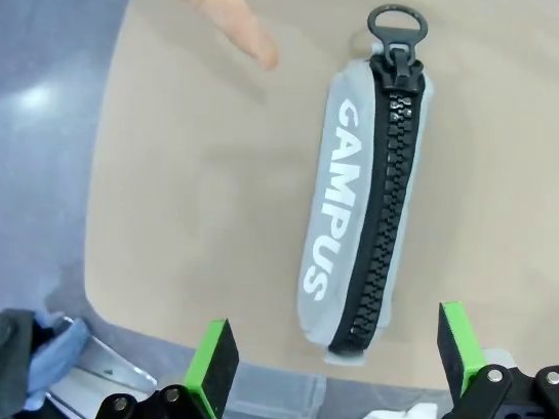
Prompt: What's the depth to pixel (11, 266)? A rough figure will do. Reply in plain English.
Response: The picture puts pixel (11, 266) at a depth of 138 cm.

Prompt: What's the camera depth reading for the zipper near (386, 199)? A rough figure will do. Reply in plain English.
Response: The picture puts the zipper near (386, 199) at a depth of 20 cm.

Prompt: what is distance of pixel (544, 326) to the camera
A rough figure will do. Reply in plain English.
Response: The camera is separated from pixel (544, 326) by 31 cm.

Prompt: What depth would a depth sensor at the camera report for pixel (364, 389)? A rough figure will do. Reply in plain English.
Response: Measured from the camera, pixel (364, 389) is 128 cm away.

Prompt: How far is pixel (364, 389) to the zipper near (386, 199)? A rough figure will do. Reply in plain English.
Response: distance from pixel (364, 389) to the zipper near (386, 199) is roughly 131 cm

